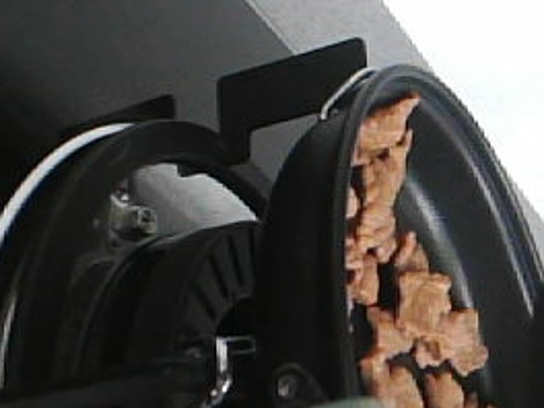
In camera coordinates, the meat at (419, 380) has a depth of 28.2 cm.
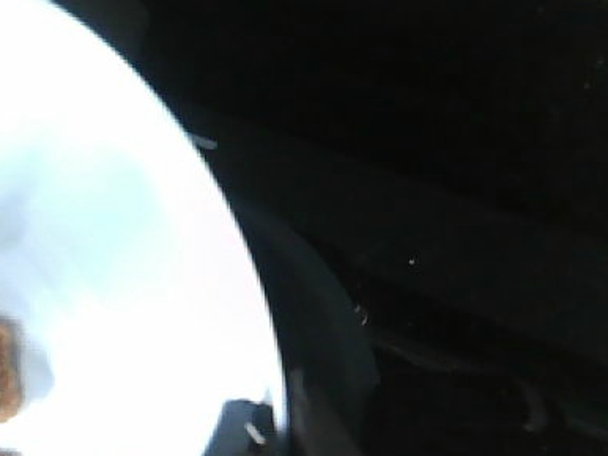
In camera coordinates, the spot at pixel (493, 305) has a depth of 17.9 cm.
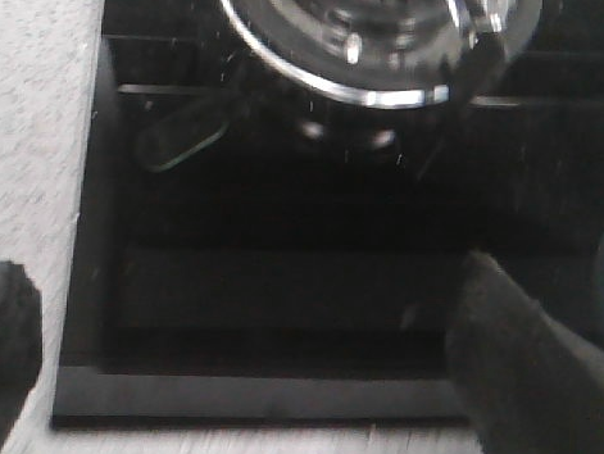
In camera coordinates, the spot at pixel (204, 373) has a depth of 25.9 cm.
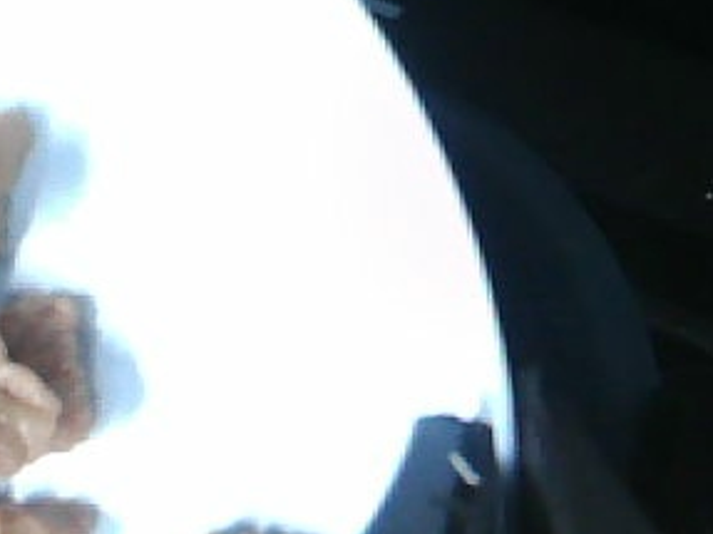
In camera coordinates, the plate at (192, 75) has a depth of 13.7 cm.
